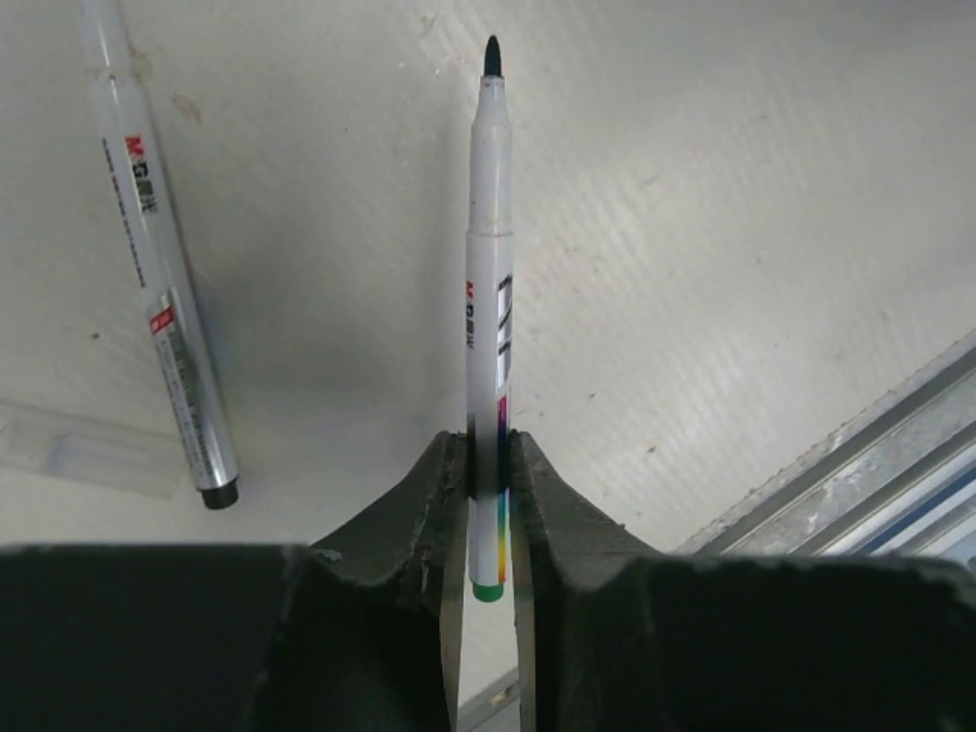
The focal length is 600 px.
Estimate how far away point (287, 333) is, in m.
0.149
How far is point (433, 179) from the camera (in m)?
0.142
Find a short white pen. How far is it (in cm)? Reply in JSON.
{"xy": [490, 224], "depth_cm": 11.9}
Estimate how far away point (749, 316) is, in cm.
17.3
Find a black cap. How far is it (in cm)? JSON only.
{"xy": [221, 496], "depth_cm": 15.2}
